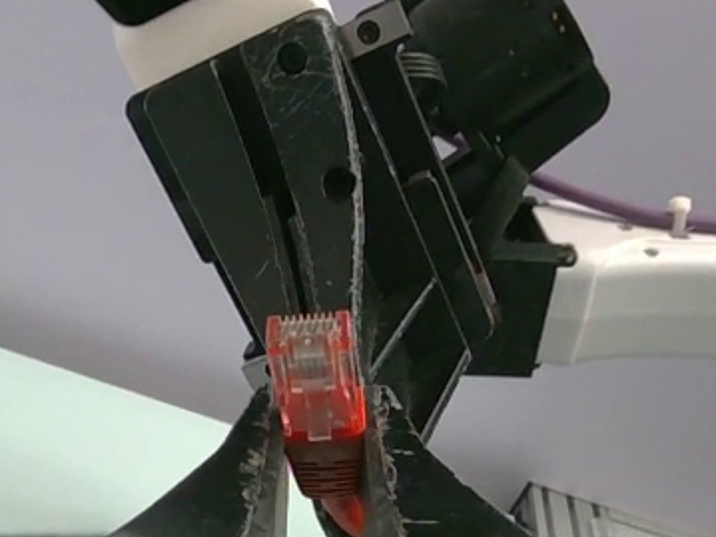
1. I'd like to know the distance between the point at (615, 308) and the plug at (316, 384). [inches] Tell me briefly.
Around 8.5 inches.
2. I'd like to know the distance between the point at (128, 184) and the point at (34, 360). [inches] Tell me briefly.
Around 8.0 inches.
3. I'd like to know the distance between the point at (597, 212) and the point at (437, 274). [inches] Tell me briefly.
Around 5.5 inches.
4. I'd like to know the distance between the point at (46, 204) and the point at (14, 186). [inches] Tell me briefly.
Around 1.3 inches.
